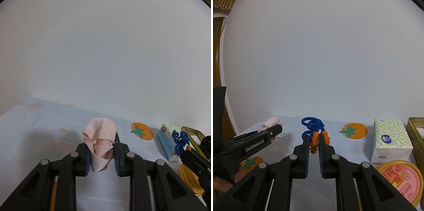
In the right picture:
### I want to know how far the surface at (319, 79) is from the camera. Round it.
Approx. 40cm

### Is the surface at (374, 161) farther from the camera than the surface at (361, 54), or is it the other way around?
The surface at (361, 54)

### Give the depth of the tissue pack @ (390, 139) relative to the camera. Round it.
Approx. 19cm

